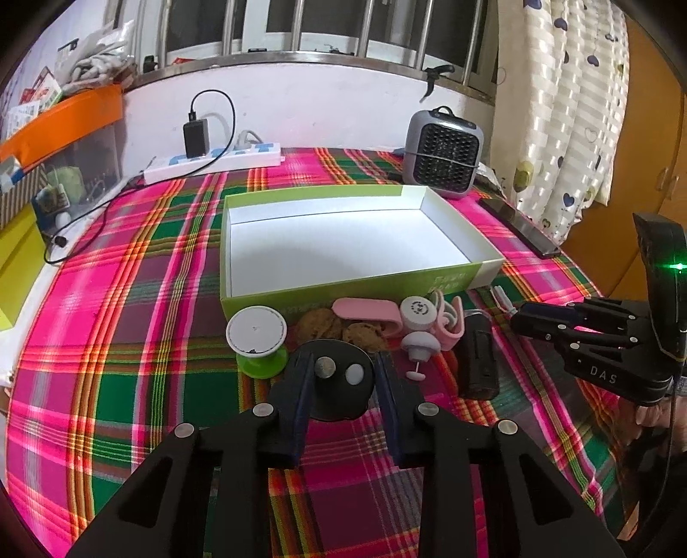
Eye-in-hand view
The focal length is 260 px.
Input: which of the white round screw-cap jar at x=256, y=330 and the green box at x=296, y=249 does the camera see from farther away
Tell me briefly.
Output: The green box is the farther one.
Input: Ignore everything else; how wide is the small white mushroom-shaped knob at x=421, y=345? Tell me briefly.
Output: I'd put it at 20 mm.
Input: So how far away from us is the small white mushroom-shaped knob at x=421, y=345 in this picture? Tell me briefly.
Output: Its depth is about 156 mm.
